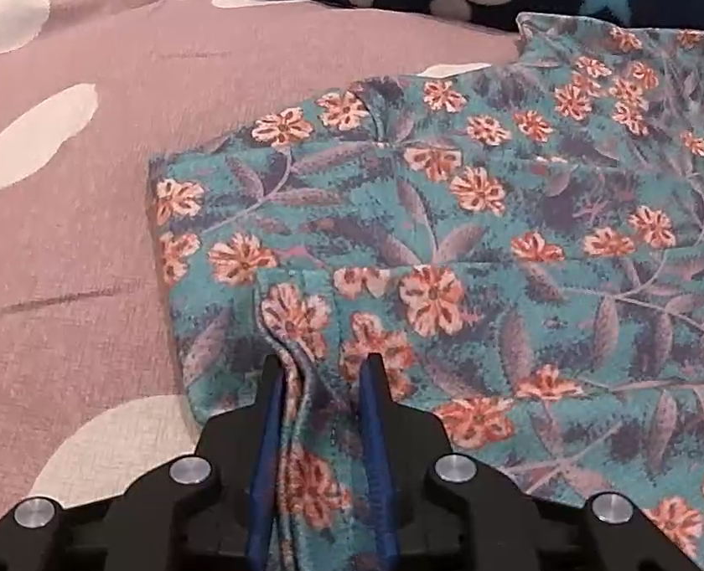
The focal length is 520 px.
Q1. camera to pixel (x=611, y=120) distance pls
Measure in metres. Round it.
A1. 0.20m

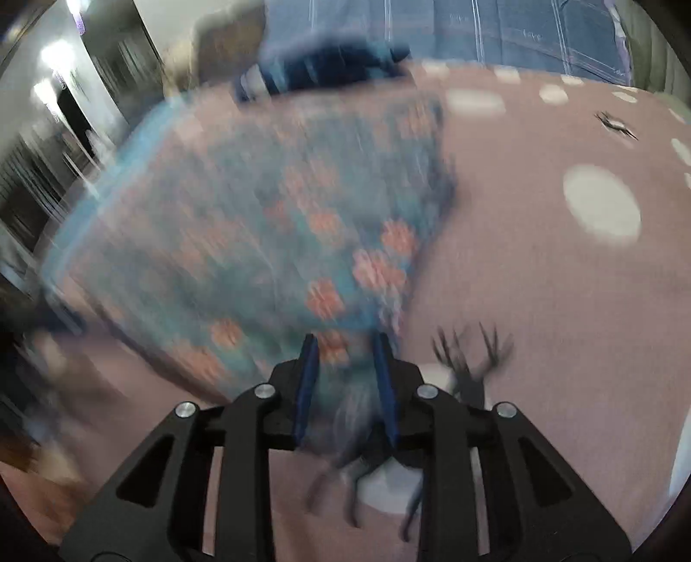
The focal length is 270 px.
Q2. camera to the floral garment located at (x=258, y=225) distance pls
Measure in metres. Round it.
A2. 0.18m

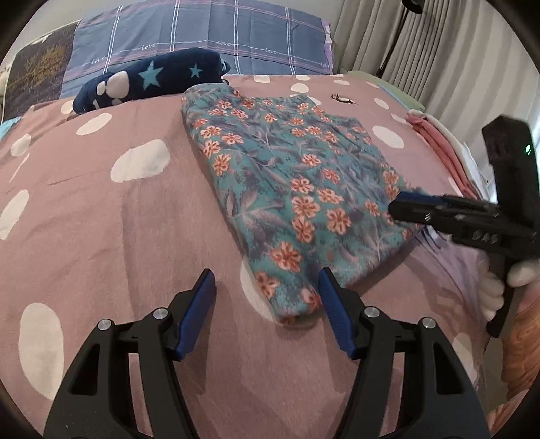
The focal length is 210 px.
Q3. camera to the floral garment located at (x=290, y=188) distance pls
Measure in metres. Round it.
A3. 0.15m

